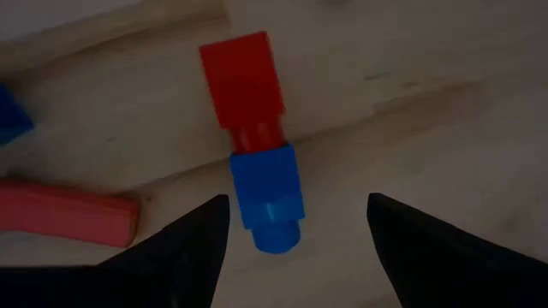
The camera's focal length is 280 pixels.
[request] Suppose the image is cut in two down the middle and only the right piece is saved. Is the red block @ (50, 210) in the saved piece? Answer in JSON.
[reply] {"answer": "no"}
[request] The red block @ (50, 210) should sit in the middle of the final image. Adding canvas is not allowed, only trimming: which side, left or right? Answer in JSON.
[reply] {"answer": "right"}
